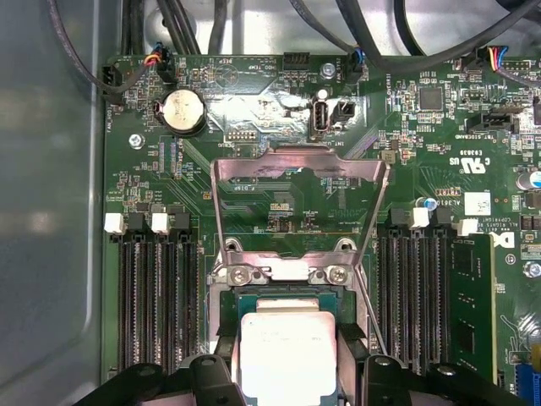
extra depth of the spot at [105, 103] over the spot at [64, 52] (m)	0.029
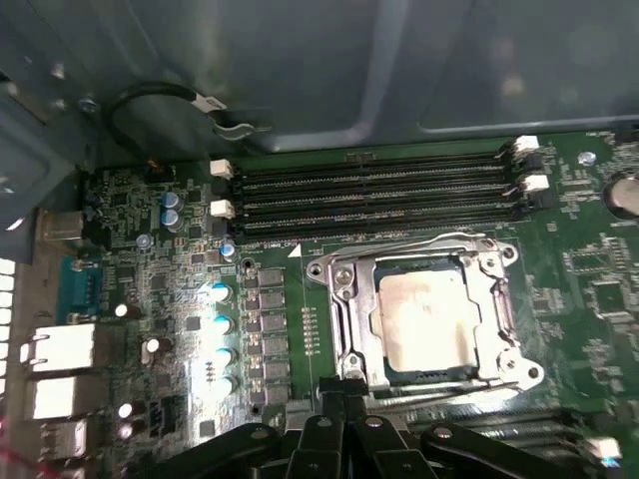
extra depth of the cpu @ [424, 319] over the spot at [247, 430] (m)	0.071
